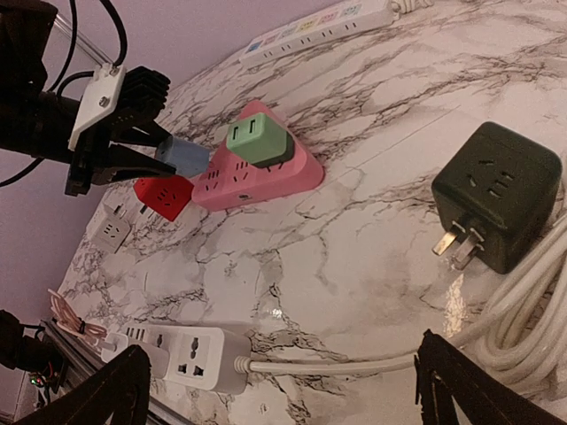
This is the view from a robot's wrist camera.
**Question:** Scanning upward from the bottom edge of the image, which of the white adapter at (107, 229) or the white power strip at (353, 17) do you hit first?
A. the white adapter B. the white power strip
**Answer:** A

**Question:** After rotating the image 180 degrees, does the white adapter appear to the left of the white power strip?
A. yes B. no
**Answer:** B

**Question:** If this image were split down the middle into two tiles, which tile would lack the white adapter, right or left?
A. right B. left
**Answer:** A

